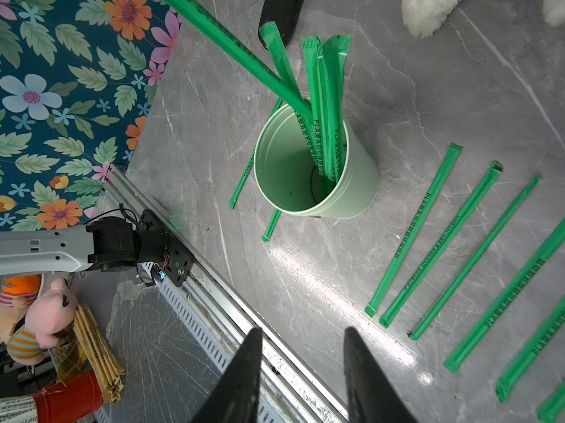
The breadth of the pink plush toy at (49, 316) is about 3.5 in.
